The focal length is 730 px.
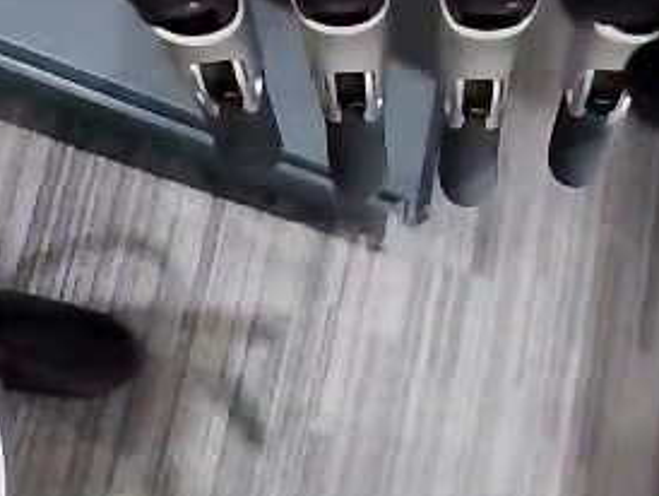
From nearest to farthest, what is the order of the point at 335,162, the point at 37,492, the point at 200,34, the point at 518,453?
the point at 200,34 → the point at 335,162 → the point at 37,492 → the point at 518,453

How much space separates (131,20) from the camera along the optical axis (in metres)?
0.48

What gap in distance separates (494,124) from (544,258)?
600mm

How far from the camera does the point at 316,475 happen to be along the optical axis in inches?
24.09

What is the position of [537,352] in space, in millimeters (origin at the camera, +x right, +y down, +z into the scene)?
(208, 103, 703)

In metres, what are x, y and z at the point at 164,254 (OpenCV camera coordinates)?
(-0.126, 0.008, 0.609)

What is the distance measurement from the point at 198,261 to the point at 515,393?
0.32 m

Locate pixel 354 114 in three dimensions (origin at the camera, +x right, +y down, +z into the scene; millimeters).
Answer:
(6, -26, 153)

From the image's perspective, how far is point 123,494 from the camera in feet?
1.85

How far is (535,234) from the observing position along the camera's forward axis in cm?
72.6

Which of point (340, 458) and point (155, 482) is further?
point (340, 458)

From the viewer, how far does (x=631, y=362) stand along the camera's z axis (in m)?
0.74

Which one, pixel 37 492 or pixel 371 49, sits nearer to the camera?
pixel 371 49

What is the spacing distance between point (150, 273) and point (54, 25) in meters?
0.20

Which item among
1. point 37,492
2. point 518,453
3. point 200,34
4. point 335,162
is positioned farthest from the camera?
point 518,453

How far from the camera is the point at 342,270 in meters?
0.65

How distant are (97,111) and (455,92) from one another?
410mm

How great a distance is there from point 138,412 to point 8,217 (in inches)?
6.56

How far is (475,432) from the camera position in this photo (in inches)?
26.21

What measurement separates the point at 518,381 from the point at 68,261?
407mm

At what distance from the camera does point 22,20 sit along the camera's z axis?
467 millimetres

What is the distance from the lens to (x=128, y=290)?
595 millimetres

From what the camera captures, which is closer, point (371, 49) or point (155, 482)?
point (371, 49)
